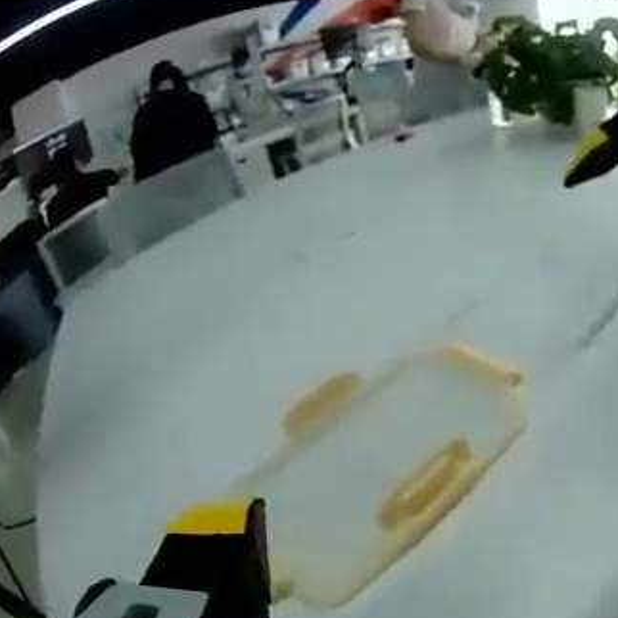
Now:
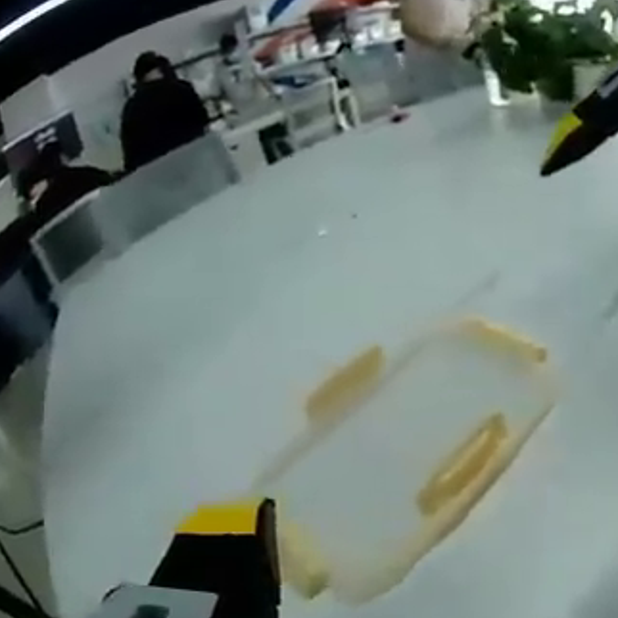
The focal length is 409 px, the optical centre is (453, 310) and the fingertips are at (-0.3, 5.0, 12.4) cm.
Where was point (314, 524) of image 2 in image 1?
[283, 534]
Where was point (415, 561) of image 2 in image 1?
[377, 574]
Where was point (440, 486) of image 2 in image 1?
[401, 504]
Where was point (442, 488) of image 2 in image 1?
[403, 506]
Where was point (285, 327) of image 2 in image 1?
[275, 342]
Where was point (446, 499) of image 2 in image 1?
[407, 517]
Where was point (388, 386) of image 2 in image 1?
[363, 406]
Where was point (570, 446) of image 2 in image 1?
[542, 466]
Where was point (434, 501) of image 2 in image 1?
[396, 518]
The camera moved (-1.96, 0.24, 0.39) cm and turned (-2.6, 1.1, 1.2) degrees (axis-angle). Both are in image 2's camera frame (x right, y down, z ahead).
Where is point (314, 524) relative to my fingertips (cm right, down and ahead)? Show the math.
Match in image 1: (283, 534)
Lens distortion: too large to triangulate
Estimated depth ≈ 18.8 cm
Right of the camera ≈ -7.4 cm
Down from the camera ≈ 11.5 cm
Offset = (right, down, depth) - fingertips = (-7.4, 11.5, 18.8) - (-0.3, 5.0, 12.4) = (-7.1, 6.5, 6.4) cm
Is that point where the fingertips would close? no
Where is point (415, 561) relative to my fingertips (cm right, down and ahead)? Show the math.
Match in image 1: (377, 574)
Lens distortion: too large to triangulate
Estimated depth ≈ 16.7 cm
Right of the camera ≈ -1.8 cm
Down from the camera ≈ 11.9 cm
Offset = (right, down, depth) - fingertips = (-1.8, 11.9, 16.7) - (-0.3, 5.0, 12.4) = (-1.5, 6.9, 4.3) cm
Is that point where the fingertips would close? no
